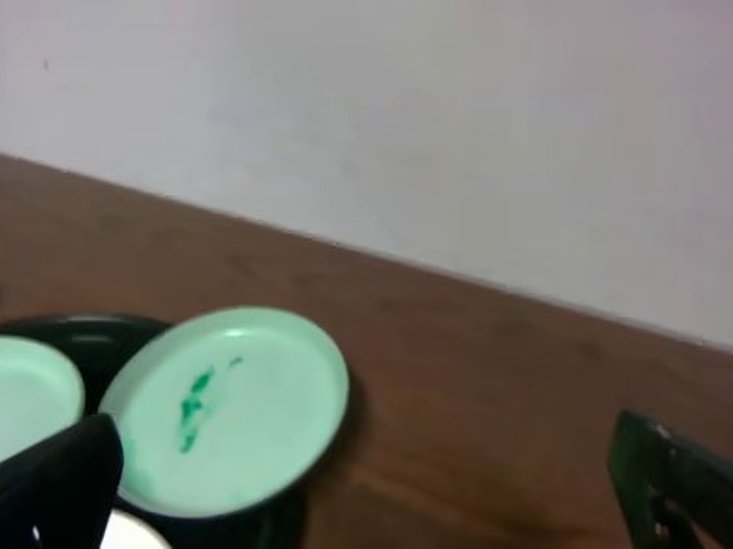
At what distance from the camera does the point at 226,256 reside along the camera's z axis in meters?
0.62

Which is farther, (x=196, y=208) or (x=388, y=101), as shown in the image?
(x=196, y=208)

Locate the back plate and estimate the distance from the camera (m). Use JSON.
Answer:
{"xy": [231, 404], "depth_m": 0.384}

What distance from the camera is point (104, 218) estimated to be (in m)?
0.66

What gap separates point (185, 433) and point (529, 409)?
0.30 metres

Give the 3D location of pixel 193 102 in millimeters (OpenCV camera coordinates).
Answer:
(-227, -225, 639)

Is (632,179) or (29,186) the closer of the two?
(632,179)

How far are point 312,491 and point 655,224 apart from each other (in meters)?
0.45

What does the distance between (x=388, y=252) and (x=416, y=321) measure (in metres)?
0.14

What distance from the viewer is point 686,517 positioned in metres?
0.08

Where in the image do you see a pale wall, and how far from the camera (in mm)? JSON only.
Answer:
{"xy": [484, 124], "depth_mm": 548}

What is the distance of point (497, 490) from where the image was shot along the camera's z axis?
0.38 m

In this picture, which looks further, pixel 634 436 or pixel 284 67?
pixel 284 67

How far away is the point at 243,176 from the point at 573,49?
0.42m

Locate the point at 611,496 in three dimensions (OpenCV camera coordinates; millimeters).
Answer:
(191, 173, 388)

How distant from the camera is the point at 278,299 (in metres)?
0.55

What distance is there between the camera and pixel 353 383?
0.46 m

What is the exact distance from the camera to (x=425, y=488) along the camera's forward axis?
1.219ft

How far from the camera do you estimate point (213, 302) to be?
533 millimetres
